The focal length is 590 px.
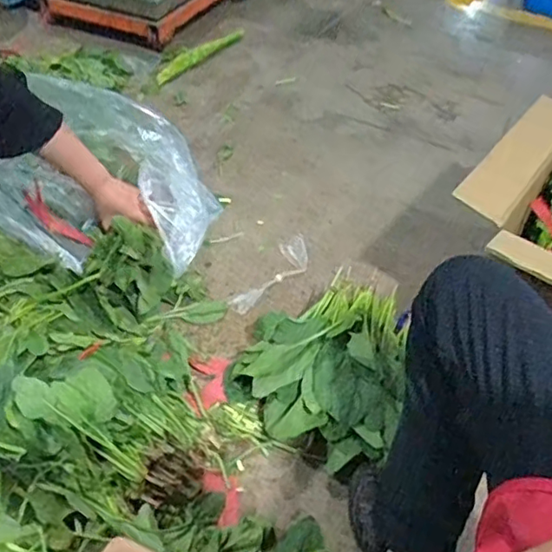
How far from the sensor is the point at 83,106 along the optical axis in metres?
1.317

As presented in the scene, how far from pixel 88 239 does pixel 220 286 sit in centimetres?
30.6

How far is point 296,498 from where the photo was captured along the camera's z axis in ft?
3.043

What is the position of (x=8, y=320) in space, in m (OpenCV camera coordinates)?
(-0.470, 0.078, 1.027)

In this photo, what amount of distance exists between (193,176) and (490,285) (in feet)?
2.676

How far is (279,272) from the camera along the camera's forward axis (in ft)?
4.340

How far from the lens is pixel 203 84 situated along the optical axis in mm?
2179

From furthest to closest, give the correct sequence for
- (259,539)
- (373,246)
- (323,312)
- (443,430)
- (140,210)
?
(373,246), (140,210), (323,312), (259,539), (443,430)

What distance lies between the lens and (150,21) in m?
2.131

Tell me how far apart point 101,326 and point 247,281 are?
350 millimetres

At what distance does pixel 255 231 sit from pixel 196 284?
247 millimetres

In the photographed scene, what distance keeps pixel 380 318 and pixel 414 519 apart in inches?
16.64

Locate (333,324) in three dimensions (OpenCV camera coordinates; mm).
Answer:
(101, 84, 1020)

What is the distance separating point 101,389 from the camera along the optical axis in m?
0.932

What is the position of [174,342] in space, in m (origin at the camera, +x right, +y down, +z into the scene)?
(-0.194, 0.126, 1.111)

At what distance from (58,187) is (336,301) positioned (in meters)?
0.651

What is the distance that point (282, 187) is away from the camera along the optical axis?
161.3 cm

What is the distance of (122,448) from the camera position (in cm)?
86.1

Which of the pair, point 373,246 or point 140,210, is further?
point 373,246

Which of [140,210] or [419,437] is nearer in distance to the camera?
[419,437]

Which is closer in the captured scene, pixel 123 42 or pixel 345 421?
pixel 345 421

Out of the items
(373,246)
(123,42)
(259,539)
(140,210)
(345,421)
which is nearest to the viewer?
(259,539)

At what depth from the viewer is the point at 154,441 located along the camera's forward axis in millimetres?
889
